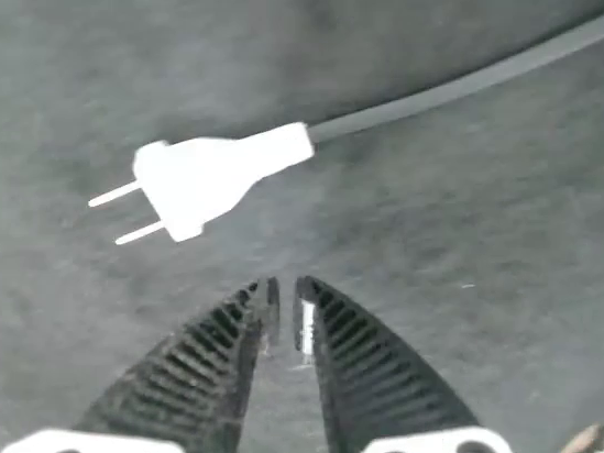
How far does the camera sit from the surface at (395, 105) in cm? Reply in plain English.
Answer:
12.5 centimeters from the camera.
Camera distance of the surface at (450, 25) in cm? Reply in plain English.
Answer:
Roughly 11.5 centimeters from the viewpoint.
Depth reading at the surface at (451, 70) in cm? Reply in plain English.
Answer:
About 12.1 centimeters from the camera.
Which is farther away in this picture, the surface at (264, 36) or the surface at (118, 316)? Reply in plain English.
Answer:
I think the surface at (118, 316).
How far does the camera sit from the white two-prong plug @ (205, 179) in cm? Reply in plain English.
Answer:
Its depth is about 13.2 centimeters.
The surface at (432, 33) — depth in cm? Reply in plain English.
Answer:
11.5 centimeters or so.
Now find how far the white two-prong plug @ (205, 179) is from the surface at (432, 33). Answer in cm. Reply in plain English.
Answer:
6.7 centimeters
